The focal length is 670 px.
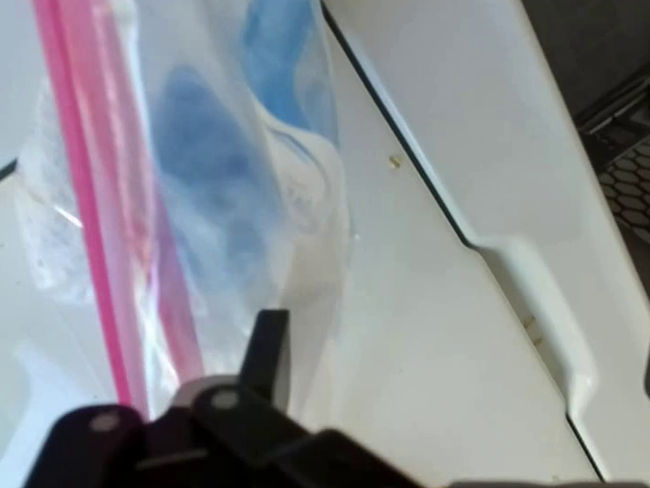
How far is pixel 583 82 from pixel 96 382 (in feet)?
3.94

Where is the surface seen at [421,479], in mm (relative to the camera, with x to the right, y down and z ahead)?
(63, 155, 434)

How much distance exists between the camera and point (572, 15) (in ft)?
4.11

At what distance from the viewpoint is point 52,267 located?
11.89 inches

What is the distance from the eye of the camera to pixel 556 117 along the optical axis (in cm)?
35.3

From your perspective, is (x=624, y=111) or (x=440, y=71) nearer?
(x=440, y=71)

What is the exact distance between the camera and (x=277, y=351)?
13.5 cm

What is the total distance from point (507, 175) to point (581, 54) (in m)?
1.06

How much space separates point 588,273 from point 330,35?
0.21 m

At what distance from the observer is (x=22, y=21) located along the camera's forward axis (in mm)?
294

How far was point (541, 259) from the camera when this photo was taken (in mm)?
390

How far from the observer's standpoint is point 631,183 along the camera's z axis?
1.02 meters

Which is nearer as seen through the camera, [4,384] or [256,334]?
[256,334]

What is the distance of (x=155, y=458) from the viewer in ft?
0.36

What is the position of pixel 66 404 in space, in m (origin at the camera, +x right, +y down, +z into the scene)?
(-0.142, 0.088, 0.370)

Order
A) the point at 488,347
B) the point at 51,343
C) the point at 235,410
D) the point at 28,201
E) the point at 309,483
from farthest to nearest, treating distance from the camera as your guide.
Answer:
the point at 488,347 > the point at 51,343 > the point at 28,201 > the point at 235,410 > the point at 309,483

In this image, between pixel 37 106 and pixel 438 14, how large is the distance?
0.626 feet

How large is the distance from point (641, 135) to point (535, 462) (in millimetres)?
816

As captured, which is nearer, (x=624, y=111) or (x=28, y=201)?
(x=28, y=201)

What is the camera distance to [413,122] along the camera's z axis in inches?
13.46

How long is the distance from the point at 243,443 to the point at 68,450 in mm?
26

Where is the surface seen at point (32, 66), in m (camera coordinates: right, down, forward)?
(-0.130, -0.079, 0.303)

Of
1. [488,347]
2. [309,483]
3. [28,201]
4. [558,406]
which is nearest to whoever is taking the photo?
[309,483]
